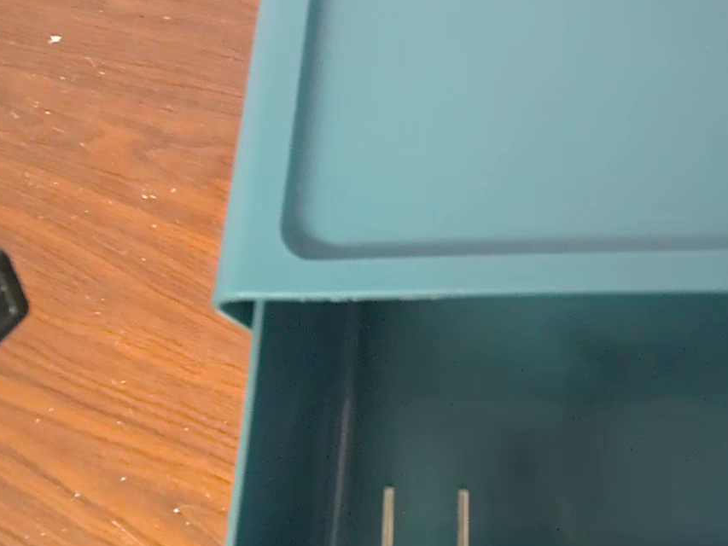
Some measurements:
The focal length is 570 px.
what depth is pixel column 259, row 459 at Maybe 4.4 inches.
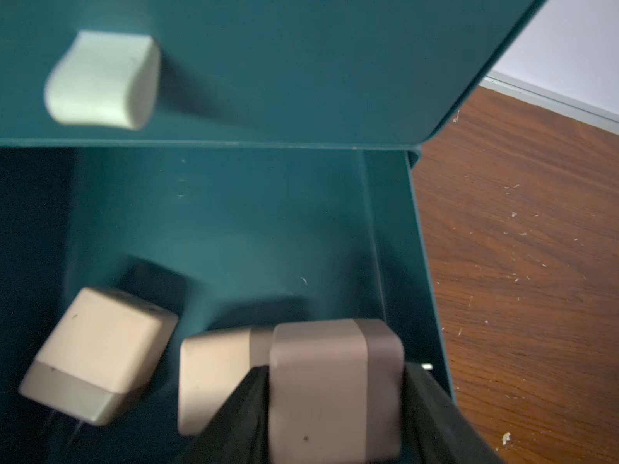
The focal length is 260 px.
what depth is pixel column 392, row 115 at Maybe 3.5 inches.
